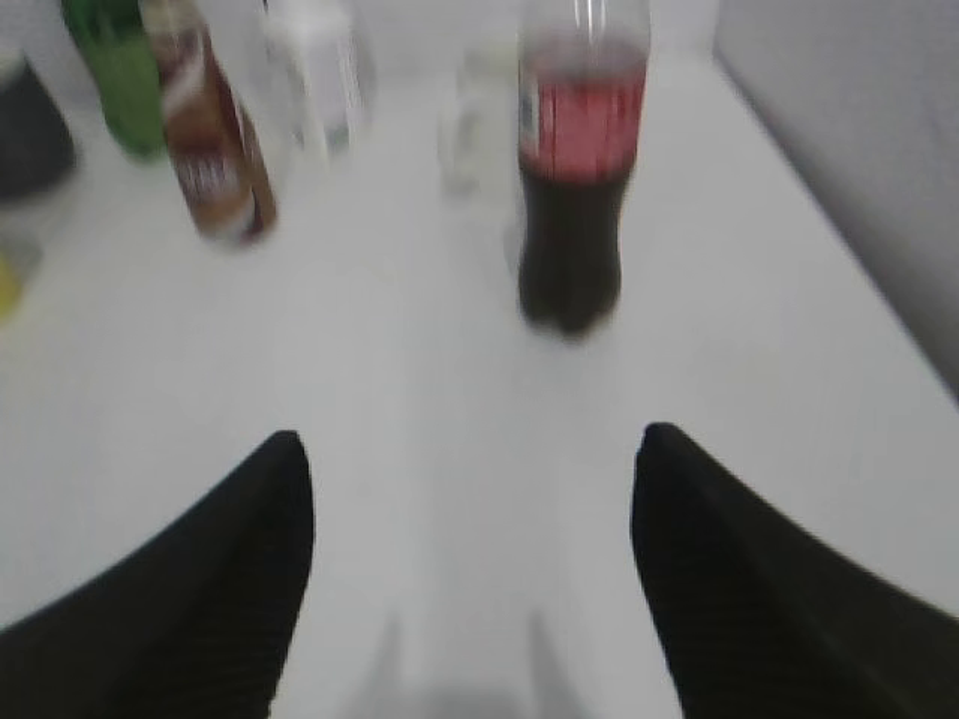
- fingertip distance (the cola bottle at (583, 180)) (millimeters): 240
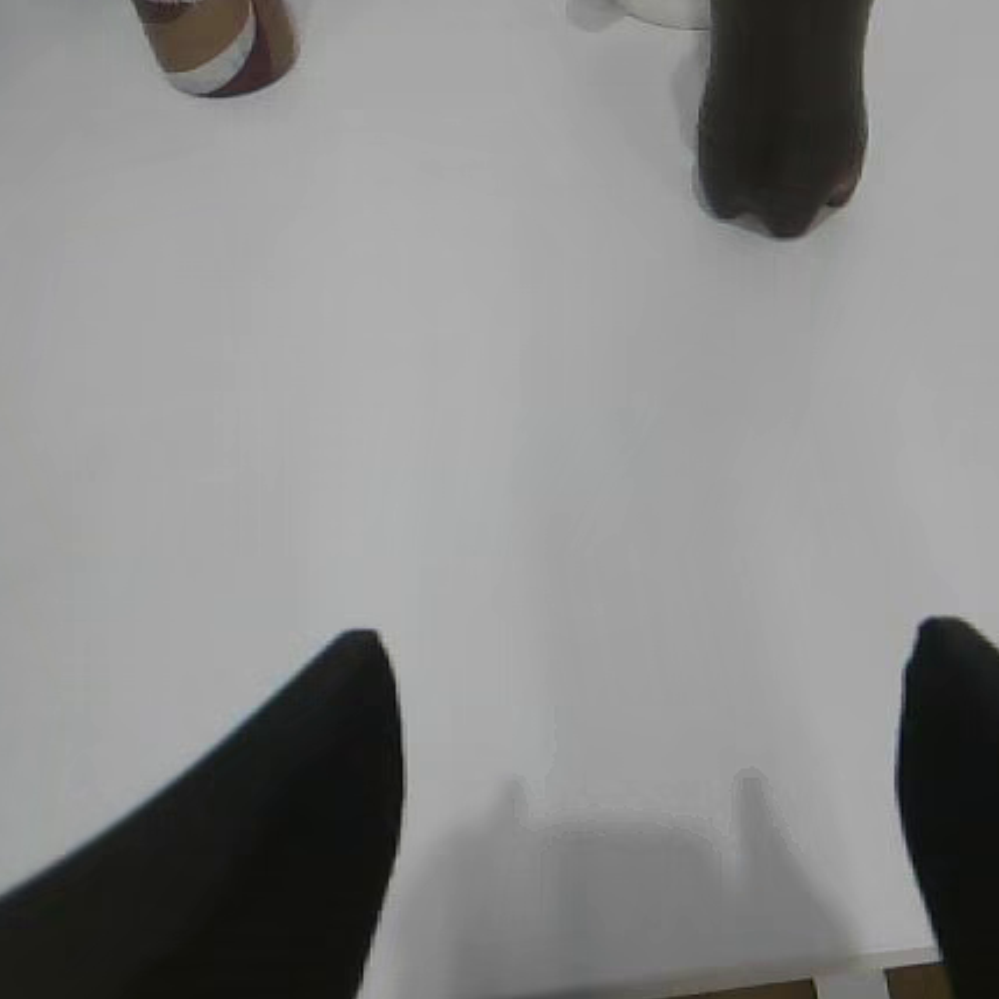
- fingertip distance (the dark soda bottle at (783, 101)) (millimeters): 282
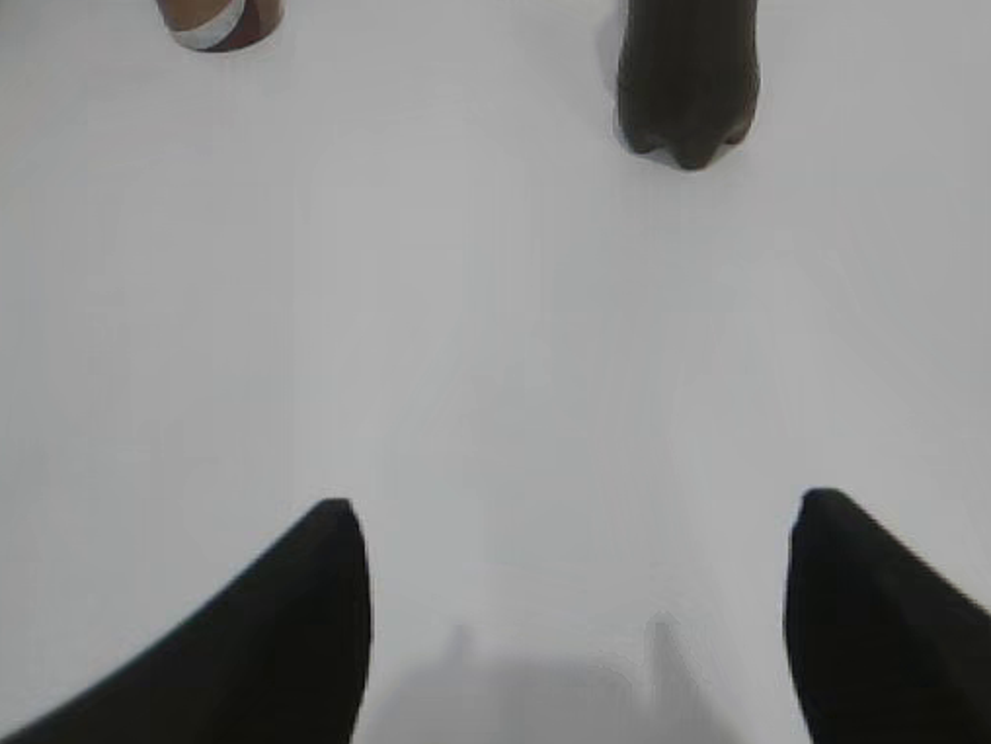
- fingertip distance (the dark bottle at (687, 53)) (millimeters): 281
